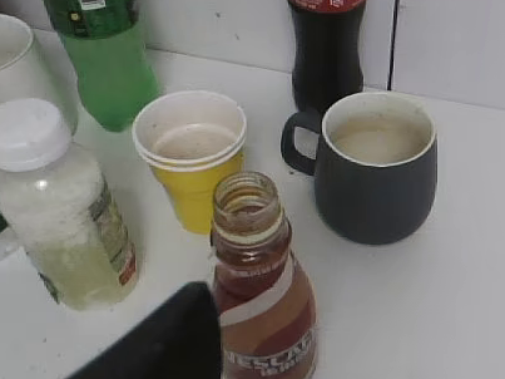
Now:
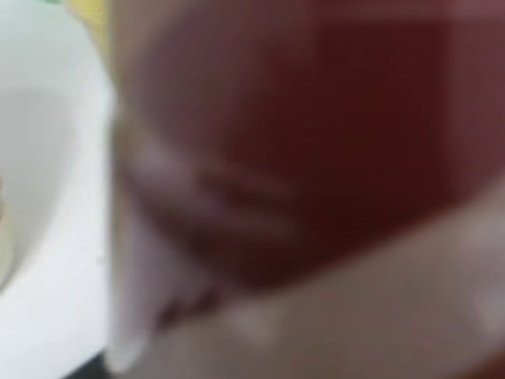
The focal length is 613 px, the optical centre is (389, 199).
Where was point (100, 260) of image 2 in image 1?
[172, 272]
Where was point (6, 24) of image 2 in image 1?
[95, 149]
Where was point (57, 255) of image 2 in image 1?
[154, 270]
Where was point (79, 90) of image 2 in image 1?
[144, 190]
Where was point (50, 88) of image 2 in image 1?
[129, 189]
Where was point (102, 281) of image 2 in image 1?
[174, 280]
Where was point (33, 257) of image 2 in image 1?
[144, 272]
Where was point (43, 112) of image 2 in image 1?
[130, 202]
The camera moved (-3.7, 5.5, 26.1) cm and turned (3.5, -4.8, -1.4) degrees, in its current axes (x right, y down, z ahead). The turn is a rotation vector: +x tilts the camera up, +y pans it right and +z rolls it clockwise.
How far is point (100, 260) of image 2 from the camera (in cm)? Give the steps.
In image 1: (172, 272)
Lens distortion: small
With the camera's turn undone = (172, 272) rotated by (-3.5, 4.8, 1.4) degrees = (225, 303)
Shift in x = 225 - 100 = 125 px
Pixels from centre = 225 - 389 = -164 px
Depth = (focal length · move right - pixels from centre · move ahead) / shift = (613 · (-3.7) - (-164) · 26.1) / 125 = (-2268.1 - (-4280.4)) / 125 = 2012.3 / 125 = 16.1 cm
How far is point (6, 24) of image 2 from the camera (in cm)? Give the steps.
In image 1: (95, 149)
Lens distortion: small
With the camera's turn undone = (95, 149) rotated by (-3.5, 4.8, 1.4) degrees = (158, 181)
Shift in y = 181 - 24 = 157 px
Pixels from centre = 181 - 199 = -18 px
Depth = (focal length · move down - pixels from centre · move ahead) / shift = (613 · 5.5 - (-18) · 26.1) / 157 = (3371.5 - (-469.8)) / 157 = 3841.3 / 157 = 24.5 cm
